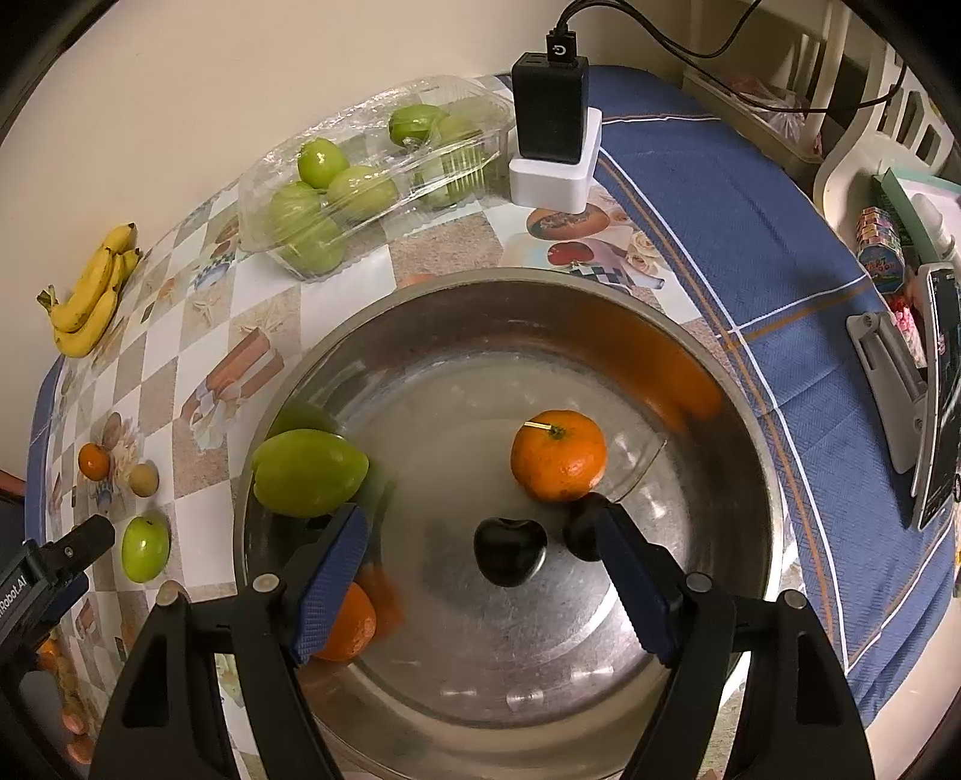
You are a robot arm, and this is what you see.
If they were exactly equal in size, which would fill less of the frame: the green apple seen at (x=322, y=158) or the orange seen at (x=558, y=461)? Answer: The green apple.
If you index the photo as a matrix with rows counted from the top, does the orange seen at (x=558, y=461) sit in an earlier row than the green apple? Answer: No.
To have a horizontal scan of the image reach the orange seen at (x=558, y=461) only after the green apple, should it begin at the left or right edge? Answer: Left.
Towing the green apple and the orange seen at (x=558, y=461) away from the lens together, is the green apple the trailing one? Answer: No.
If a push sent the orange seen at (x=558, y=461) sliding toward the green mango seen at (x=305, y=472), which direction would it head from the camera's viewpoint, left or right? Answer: Left.
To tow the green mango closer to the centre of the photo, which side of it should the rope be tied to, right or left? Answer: Right.
